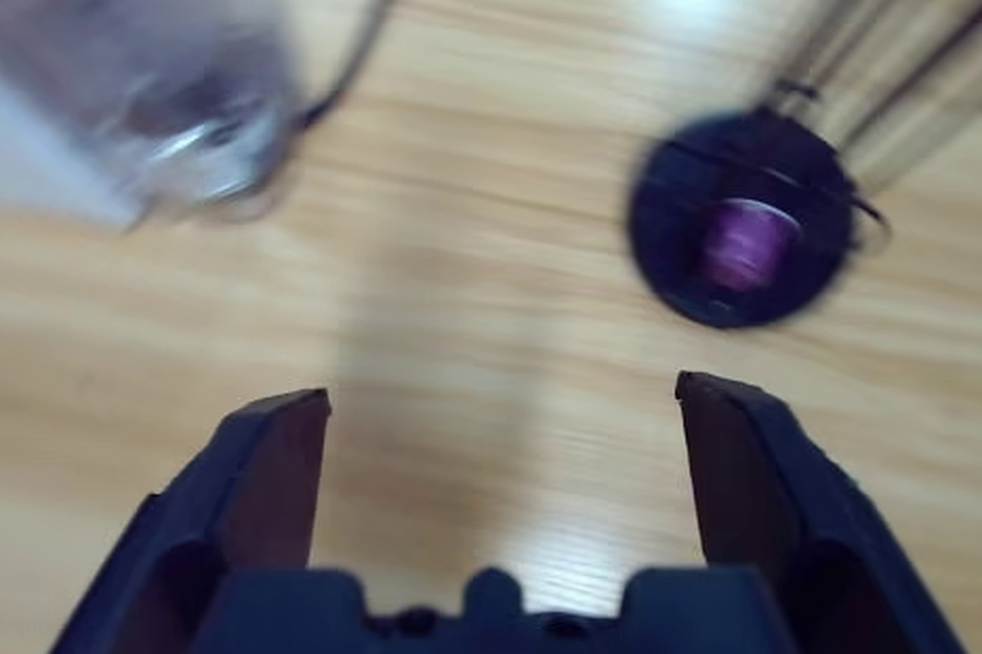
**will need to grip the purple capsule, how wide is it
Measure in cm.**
3.1

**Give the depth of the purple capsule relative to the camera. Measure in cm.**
25.7

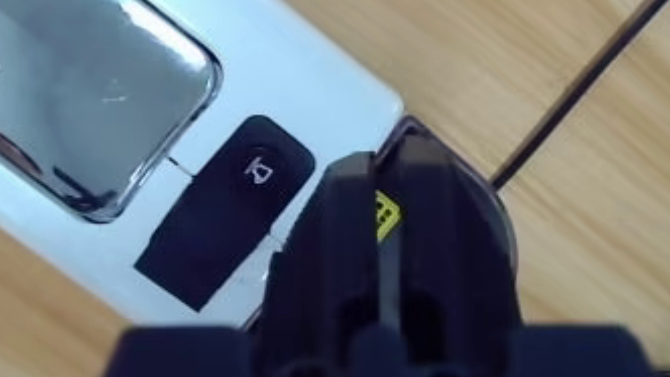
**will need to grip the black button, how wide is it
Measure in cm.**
2.1

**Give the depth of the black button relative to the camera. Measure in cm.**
14.2

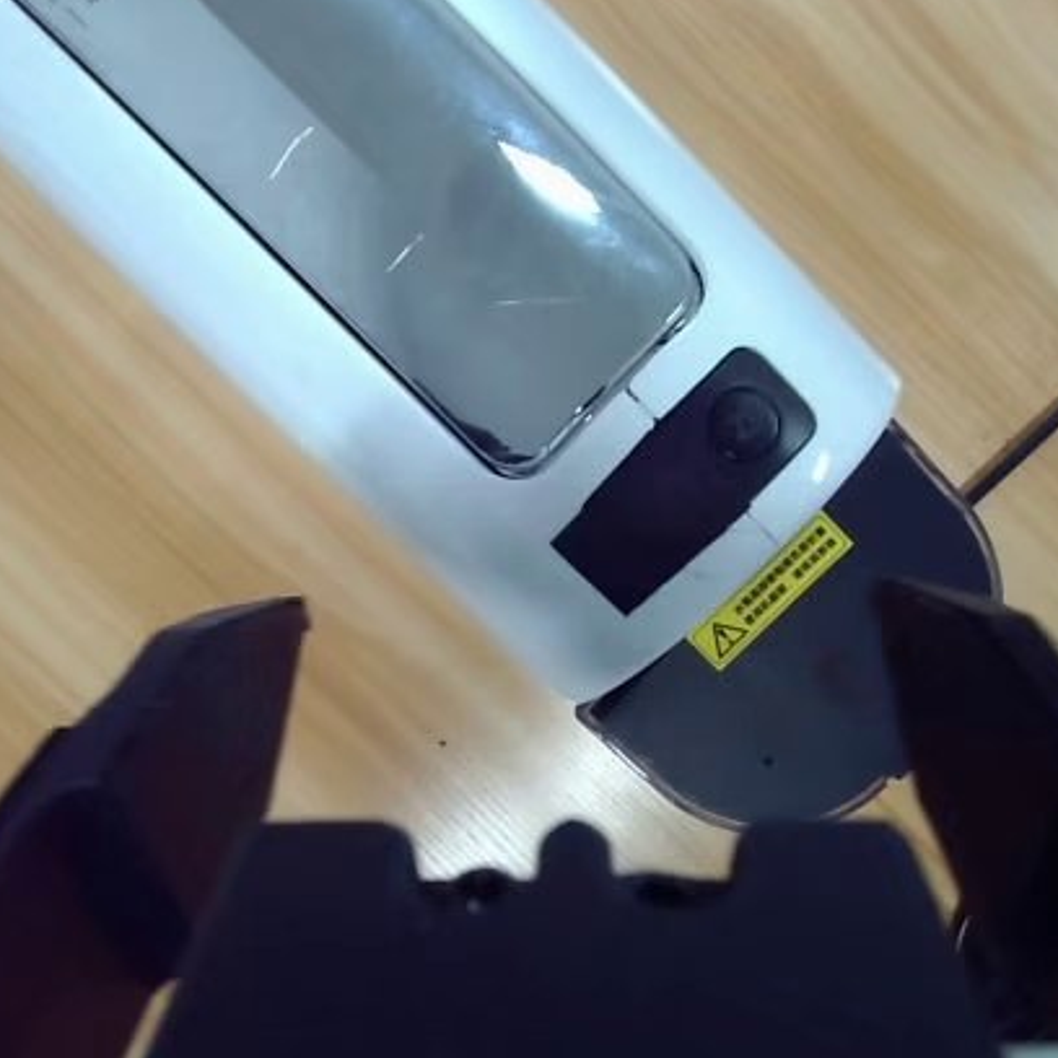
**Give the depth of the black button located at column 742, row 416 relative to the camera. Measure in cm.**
13.1

